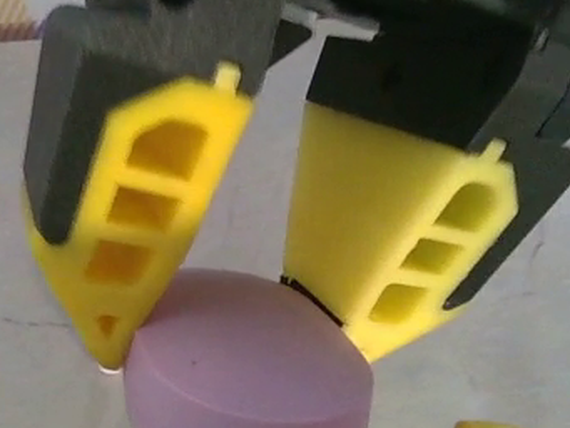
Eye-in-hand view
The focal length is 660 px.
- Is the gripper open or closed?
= Partly open, around an object
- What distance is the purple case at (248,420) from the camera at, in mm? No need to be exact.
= 100
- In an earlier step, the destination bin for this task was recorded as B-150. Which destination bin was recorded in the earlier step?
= The recorded destination bin was B-150.
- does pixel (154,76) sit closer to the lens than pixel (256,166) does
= Yes.
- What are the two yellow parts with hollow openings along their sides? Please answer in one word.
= Fingers
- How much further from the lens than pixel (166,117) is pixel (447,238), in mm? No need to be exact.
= 34
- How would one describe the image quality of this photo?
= The image is somewhat soft and grainy, although the main shapes remain clear.
